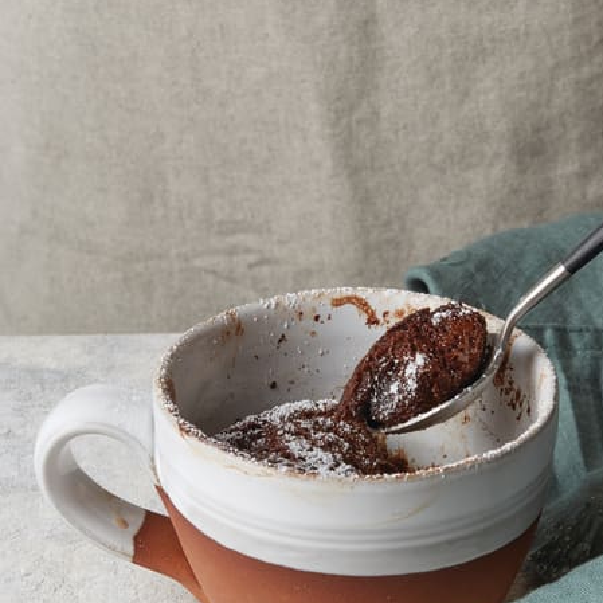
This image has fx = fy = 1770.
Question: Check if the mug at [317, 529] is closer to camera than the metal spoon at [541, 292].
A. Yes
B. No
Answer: A

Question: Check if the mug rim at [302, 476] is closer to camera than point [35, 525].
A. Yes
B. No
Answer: A

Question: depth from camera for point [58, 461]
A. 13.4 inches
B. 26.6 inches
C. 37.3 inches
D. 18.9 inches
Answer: D

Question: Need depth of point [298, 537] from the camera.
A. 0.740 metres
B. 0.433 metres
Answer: B

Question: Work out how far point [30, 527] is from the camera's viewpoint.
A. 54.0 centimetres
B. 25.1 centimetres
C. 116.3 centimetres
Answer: A

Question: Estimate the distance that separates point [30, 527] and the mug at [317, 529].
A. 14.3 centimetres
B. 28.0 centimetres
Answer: A

